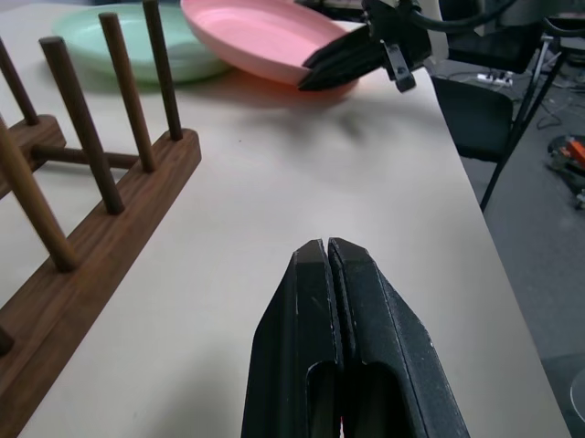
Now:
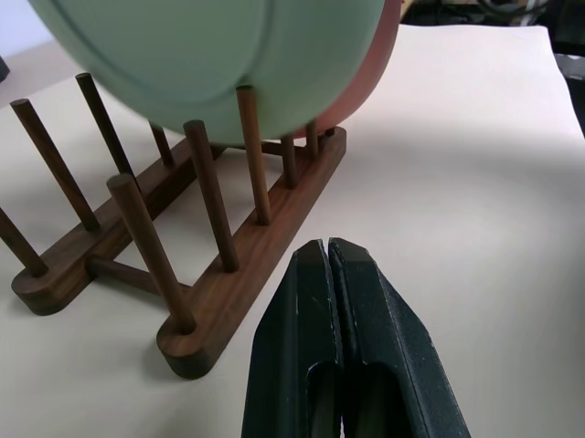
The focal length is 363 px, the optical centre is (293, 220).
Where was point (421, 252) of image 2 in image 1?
hidden
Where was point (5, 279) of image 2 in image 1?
out of view
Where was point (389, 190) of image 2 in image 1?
[251, 203]
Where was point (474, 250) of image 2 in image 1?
hidden
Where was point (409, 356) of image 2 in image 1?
on the gripper
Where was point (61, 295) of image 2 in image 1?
out of view
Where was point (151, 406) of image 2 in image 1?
out of view
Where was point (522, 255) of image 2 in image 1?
[397, 271]
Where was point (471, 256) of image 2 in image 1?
hidden
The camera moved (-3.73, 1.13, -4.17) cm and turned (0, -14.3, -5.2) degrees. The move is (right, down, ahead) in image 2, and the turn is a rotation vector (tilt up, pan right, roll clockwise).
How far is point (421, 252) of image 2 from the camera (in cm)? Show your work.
Same point in image 1: hidden, so can't triangulate
Estimated depth ≈ 20.4 cm
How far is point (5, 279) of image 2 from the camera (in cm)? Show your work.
Same point in image 1: out of view, so can't triangulate
Estimated depth ≈ 20.8 cm
